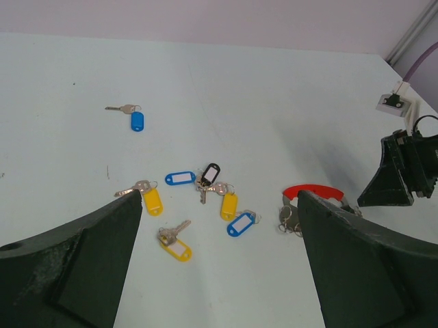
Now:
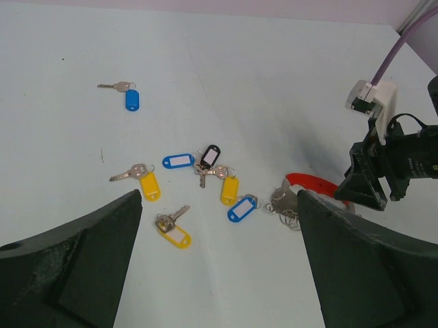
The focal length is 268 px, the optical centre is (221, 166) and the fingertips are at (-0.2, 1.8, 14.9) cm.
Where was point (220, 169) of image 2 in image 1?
[220, 186]
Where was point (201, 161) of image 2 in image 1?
[202, 178]
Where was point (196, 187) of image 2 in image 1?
[196, 203]
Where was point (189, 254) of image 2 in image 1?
[189, 267]
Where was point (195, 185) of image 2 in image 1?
[196, 201]
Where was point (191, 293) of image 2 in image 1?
[191, 305]
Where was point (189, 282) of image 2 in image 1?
[189, 294]
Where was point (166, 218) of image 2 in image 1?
[168, 231]
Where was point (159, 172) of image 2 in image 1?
[161, 188]
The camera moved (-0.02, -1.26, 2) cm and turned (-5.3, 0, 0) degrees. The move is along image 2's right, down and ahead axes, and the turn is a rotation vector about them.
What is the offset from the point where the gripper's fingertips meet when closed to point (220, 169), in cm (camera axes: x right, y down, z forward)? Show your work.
Match in image 1: (220, 186)
Lens distortion: small
With the camera's turn undone = (220, 186) rotated by (5.3, 0, 0) degrees = (220, 161)
Parallax in y = 161 - 169 = -8 px, too small to triangulate
Estimated depth ~ 41.6 cm
Right of the camera = (x - centre x) * depth / focal length = (220 - 221) * 41.6 / 268 = -0.2 cm
Down from the camera = (y - centre y) * depth / focal length = (169 - 166) * 41.6 / 268 = 0.5 cm
Offset = (right, down, depth) - fingertips = (-0.2, 0.5, 41.6) - (-0.2, 1.8, 14.9) = (0.0, -1.3, 26.7) cm
Between the fingers? no
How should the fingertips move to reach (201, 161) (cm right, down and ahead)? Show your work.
Match in image 1: (202, 178)
Lens distortion: small
With the camera's turn undone = (202, 178) rotated by (5.3, 0, 0) degrees = (202, 153)
Parallax in y = 153 - 161 = -8 px, too small to triangulate
Estimated depth ~ 40.9 cm
Right of the camera = (x - centre x) * depth / focal length = (201 - 221) * 40.9 / 268 = -3.1 cm
Down from the camera = (y - centre y) * depth / focal length = (161 - 166) * 40.9 / 268 = -0.8 cm
Offset = (right, down, depth) - fingertips = (-3.1, -0.8, 40.9) - (-0.2, 1.8, 14.9) = (-2.9, -2.6, 26.0) cm
Between the fingers? no
